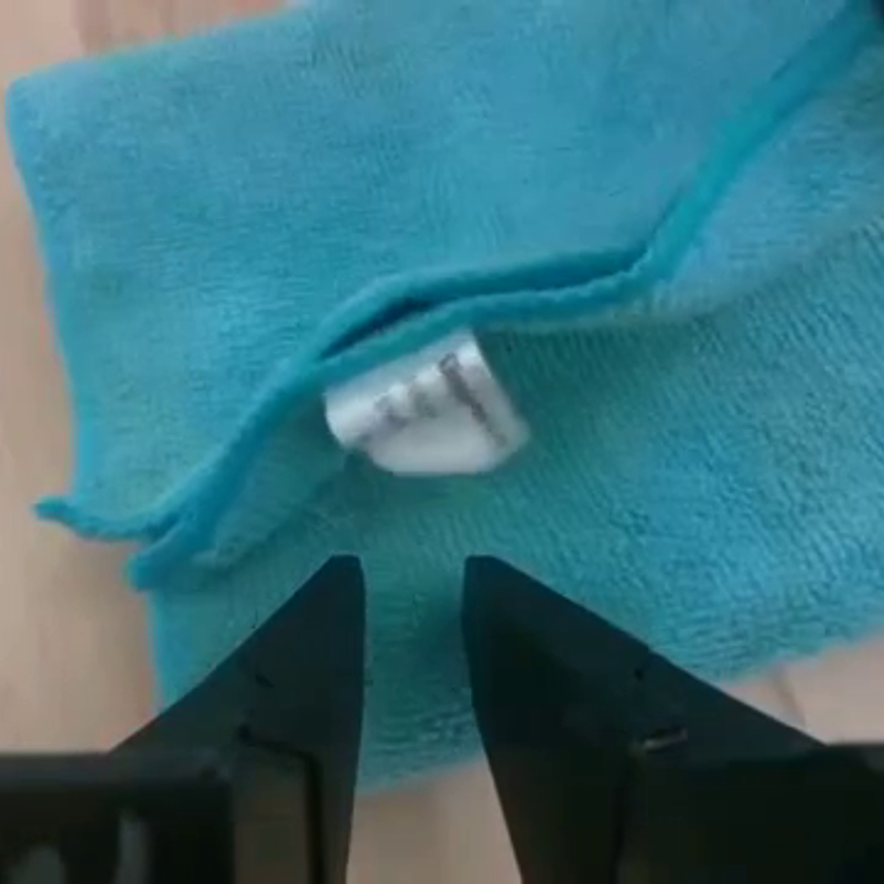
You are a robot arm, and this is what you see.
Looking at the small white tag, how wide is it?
around 2.4 centimeters

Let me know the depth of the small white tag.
around 12.3 centimeters

